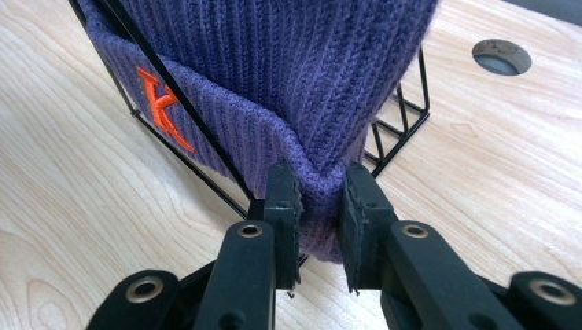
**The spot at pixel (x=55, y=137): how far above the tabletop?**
roughly 0 mm

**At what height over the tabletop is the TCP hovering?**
roughly 89 mm

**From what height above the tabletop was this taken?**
roughly 190 mm

